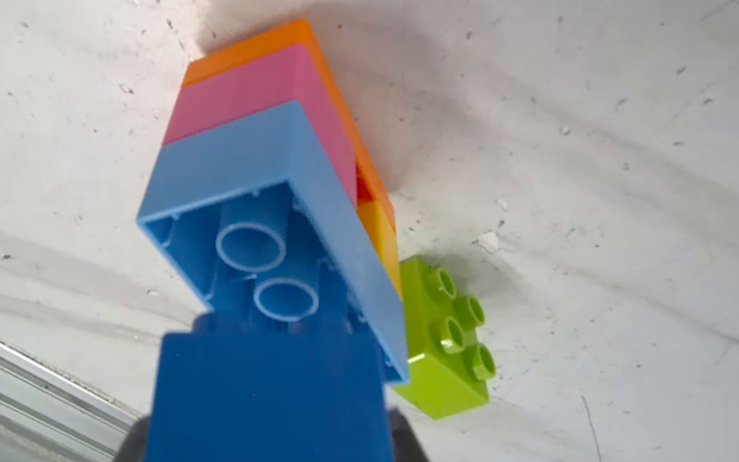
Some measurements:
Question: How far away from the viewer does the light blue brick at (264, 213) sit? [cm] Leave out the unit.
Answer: 8.6

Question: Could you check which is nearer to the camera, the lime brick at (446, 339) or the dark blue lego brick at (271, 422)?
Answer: dark blue lego brick

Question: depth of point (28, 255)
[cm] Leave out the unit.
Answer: 16.6

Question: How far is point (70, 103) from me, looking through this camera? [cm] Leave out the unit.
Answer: 12.2

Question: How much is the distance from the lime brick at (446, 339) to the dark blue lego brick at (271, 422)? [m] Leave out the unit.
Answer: 0.109

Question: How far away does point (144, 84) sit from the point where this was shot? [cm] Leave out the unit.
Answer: 11.9

